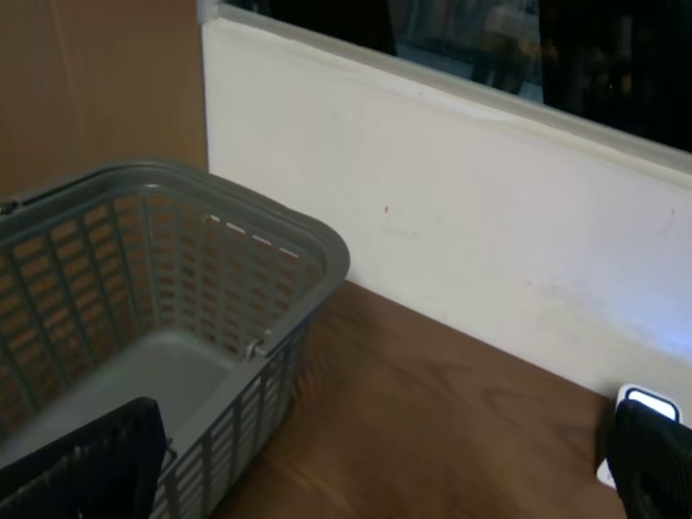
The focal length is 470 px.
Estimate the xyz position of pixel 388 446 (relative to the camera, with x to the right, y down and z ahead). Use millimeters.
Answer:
(56, 241, 600)

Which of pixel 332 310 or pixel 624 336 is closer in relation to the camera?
pixel 624 336

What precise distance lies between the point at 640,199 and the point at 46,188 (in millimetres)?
641

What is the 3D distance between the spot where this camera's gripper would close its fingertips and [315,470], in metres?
0.521

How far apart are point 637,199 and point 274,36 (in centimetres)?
52.5

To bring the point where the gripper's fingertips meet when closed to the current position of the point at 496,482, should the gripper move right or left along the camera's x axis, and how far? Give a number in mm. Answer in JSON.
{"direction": "right", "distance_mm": 185}

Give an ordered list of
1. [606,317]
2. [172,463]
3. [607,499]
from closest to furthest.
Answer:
[172,463]
[607,499]
[606,317]

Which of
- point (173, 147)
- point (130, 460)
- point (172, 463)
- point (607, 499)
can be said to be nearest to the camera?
point (130, 460)

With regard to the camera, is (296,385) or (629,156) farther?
(296,385)

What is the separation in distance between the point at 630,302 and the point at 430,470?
35.2 cm

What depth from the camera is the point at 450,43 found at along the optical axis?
589mm

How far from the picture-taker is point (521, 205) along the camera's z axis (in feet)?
2.019

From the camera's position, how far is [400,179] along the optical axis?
682 millimetres

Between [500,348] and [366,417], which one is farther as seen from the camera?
[500,348]

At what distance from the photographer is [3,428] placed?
51.0cm

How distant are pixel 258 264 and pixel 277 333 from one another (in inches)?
7.17

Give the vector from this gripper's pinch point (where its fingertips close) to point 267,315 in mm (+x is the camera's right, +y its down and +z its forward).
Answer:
(-99, 32, 471)

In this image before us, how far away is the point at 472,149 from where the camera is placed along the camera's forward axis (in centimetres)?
60.8

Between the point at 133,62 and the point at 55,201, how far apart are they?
243 mm

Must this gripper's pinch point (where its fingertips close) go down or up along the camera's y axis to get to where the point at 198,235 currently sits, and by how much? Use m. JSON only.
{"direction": "up", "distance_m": 0.062}

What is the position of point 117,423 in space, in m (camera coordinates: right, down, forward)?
(-0.040, 0.029, 0.085)

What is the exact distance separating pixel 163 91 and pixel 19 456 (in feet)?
1.561

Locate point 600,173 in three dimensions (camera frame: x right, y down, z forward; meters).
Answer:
(0.311, -0.105, 0.546)

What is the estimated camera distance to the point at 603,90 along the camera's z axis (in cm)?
53.4

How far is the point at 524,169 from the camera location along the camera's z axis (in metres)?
0.589

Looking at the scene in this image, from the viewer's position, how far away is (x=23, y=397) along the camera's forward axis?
0.517 m

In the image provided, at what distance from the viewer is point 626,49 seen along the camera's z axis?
50.2 centimetres
